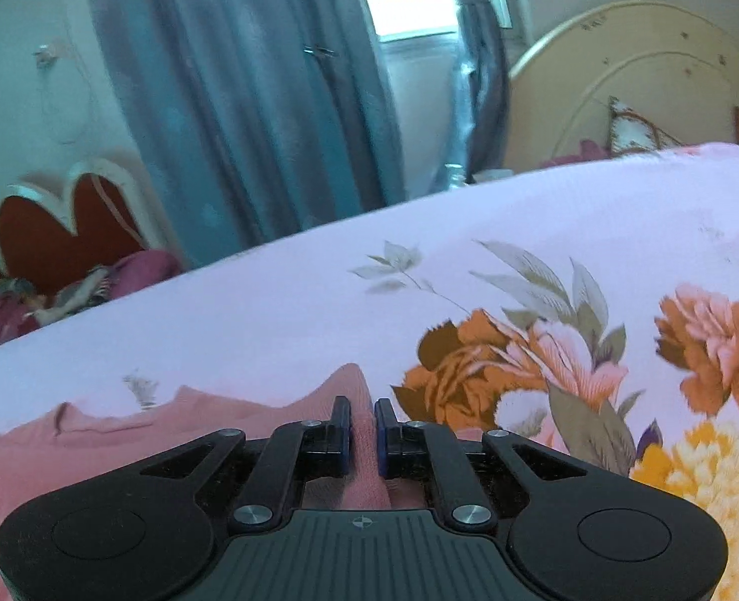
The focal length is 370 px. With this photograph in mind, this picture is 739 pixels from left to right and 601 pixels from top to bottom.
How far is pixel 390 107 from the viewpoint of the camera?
37.25 inches

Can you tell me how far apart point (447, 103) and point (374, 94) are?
0.892ft

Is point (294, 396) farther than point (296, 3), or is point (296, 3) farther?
point (296, 3)

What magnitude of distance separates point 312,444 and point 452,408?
0.383ft

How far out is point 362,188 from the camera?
1.094 meters

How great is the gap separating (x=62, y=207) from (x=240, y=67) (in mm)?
920

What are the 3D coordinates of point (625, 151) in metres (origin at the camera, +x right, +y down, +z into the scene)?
(0.801, -0.471, 0.892)

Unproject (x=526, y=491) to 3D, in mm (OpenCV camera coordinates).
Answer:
(31, 36, 60)

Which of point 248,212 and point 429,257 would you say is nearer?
point 429,257

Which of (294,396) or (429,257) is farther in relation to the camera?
(429,257)

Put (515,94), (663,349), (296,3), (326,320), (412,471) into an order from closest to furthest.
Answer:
(412,471) < (663,349) < (326,320) < (296,3) < (515,94)

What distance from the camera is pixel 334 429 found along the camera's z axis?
0.099m

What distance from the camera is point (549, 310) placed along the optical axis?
22.2 cm

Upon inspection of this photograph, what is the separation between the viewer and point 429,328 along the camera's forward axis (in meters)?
0.238

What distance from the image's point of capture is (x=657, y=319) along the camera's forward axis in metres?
0.189

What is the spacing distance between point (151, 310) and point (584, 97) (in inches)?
52.76

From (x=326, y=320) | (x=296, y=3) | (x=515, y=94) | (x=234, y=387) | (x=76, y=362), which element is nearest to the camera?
(x=234, y=387)

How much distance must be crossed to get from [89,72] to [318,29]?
86.9cm

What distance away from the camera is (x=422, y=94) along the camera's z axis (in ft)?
3.389

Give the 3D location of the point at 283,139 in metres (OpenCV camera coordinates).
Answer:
(-0.254, -0.486, 1.027)

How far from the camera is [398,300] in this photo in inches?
10.40

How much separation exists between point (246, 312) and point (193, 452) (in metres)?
0.234

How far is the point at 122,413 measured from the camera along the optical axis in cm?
23.6
